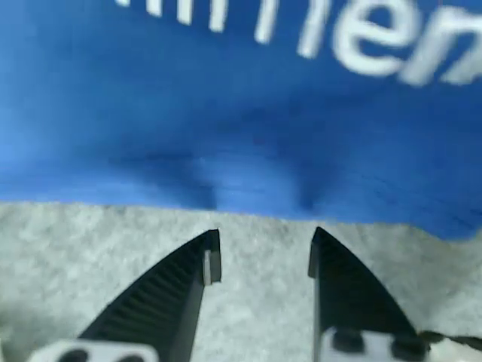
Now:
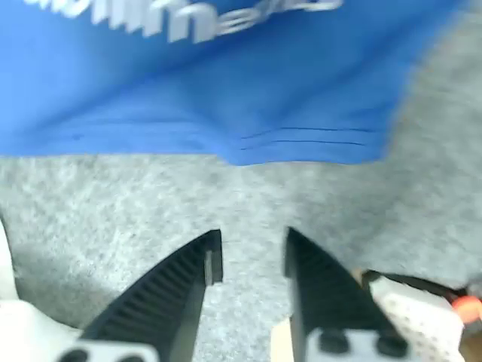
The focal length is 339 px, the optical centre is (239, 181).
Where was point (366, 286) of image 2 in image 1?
[424, 346]
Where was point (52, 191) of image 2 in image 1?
[63, 240]
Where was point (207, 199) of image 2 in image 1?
[269, 255]
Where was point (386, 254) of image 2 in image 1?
[455, 316]
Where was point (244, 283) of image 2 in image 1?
[292, 345]
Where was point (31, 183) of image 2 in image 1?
[33, 229]
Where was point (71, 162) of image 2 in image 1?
[93, 206]
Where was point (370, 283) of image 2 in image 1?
[432, 345]
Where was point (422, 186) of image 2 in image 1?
out of view
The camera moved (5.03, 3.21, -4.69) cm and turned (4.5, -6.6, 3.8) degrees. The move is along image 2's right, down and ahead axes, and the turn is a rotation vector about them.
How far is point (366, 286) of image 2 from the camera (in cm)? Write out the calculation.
Match in image 1: (424, 346)
Lens distortion: small
With the camera's turn undone = (424, 346) rotated by (-4.5, 6.6, -3.8) degrees = (501, 379)
Parallax in x = 501 - 366 = 135 px
Pixels from centre = 501 - 239 = 262 px
Depth = (focal length * move right - pixels from centre * move ahead) / parallax = (339 * 5.03 - 262 * (-4.69)) / 135 = (1705.17 - (-1228.78)) / 135 = 2933.95 / 135 = 21.7 cm
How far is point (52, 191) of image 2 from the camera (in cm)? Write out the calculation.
Match in image 1: (63, 240)
Lens distortion: small
With the camera's turn undone = (63, 240) rotated by (-4.5, 6.6, -3.8) degrees = (112, 274)
Parallax in y = 274 - 191 = 83 px
Pixels from centre = 274 - 181 = 93 px
Depth = (focal length * move down - pixels from centre * move ahead) / parallax = (339 * 3.21 - 93 * (-4.69)) / 83 = (1088.19 - (-436.17)) / 83 = 1524.36 / 83 = 18.4 cm
